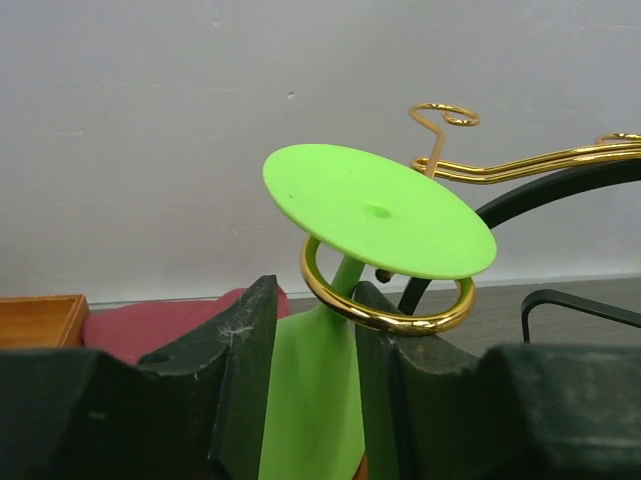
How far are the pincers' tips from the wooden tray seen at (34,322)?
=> 36.2 centimeters
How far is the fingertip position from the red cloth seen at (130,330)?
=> 29.0 centimeters
